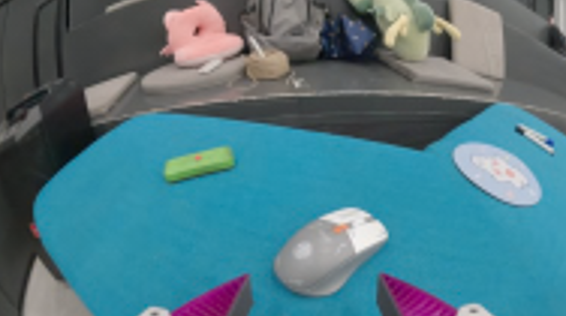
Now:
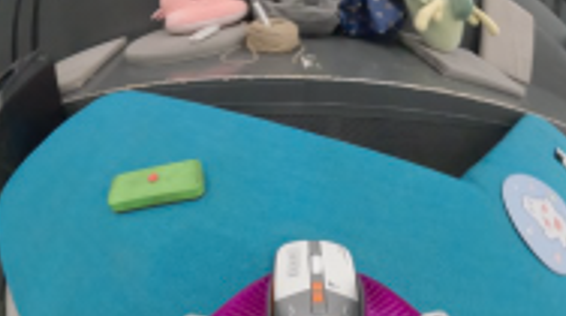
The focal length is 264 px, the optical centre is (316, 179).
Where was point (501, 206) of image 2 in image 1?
[450, 162]
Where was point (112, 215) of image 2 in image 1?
[167, 184]
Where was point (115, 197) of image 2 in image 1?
[170, 171]
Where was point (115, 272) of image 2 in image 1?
[173, 215]
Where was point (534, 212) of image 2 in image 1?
[485, 165]
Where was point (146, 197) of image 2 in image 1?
[194, 169]
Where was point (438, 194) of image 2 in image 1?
[398, 157]
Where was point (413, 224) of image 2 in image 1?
[378, 173]
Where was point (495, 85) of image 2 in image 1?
[463, 84]
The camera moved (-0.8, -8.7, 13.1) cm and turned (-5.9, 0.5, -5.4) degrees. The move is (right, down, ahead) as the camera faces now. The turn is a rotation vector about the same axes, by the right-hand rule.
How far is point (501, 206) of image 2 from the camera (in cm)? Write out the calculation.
Match in image 1: (450, 162)
Lens distortion: too large to triangulate
Depth by eye ≈ 29.2 cm
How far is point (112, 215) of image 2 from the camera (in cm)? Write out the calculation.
Match in image 1: (167, 184)
Lens distortion: too large to triangulate
Depth by eye ≈ 21.6 cm
